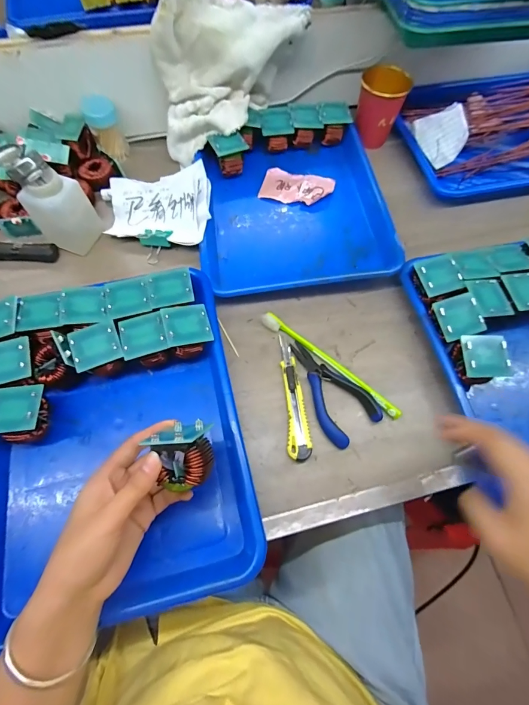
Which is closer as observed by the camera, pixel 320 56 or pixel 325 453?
pixel 325 453

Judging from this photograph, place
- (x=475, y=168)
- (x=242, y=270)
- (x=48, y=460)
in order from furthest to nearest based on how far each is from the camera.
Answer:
(x=475, y=168) → (x=242, y=270) → (x=48, y=460)

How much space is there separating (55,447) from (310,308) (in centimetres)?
32.5

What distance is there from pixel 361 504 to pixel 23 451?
34.2 centimetres

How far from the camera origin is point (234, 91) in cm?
48.2

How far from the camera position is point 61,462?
1.150ft

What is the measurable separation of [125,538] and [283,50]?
613 millimetres

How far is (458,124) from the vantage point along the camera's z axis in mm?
483

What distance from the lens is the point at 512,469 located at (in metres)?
0.229

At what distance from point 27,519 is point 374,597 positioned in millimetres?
368

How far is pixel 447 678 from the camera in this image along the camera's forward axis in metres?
0.998

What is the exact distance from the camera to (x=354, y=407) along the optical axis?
0.375 meters

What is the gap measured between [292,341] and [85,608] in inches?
11.79

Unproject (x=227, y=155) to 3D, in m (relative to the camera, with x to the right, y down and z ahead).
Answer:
(-0.053, -0.280, 0.481)

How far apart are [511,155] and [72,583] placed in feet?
2.459

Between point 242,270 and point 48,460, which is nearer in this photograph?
point 48,460

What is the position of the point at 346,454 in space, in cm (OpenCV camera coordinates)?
(8.7, 10.7, 35.4)

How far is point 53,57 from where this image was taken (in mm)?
475

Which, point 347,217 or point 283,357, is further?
point 347,217

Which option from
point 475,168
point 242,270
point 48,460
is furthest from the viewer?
point 475,168

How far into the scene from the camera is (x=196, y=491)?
1.113 ft

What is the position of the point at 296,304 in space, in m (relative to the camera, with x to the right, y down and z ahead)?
(0.041, -0.060, 0.427)

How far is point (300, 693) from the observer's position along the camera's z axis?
284 mm
